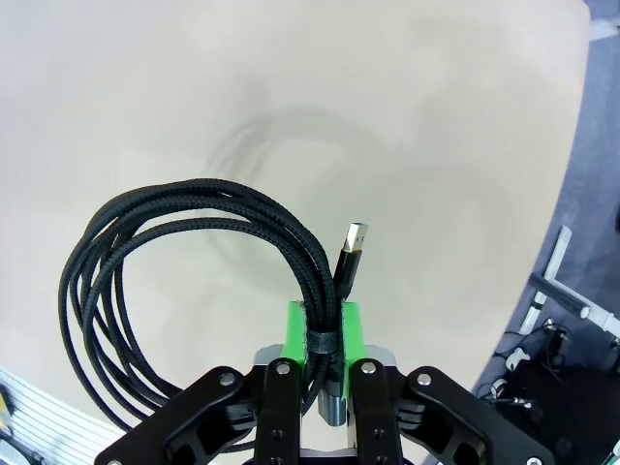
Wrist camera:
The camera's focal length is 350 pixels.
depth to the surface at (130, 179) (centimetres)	24.6
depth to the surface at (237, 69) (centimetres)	23.1
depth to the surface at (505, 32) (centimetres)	22.9
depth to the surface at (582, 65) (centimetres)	23.6
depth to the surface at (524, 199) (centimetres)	26.6
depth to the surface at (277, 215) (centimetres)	12.9
